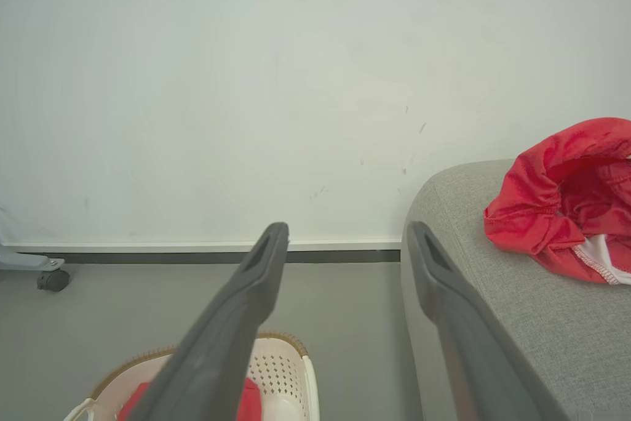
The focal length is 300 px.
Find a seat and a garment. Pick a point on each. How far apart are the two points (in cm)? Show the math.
Seat: at (580, 323), depth ≈ 22.1 cm
Garment: at (604, 205), depth ≈ 25.8 cm
Difference in the image plane ≈ 10.4 cm
Depth difference = 25.8 - 22.1 = 3.7 cm
Straight-line distance = sqrt(difference in the image plane^2 + depth difference^2) = sqrt(10.4^2 + 3.7^2) = 11.0 cm
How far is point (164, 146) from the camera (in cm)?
61.7
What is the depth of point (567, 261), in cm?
25.3
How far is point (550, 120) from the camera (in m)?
0.558
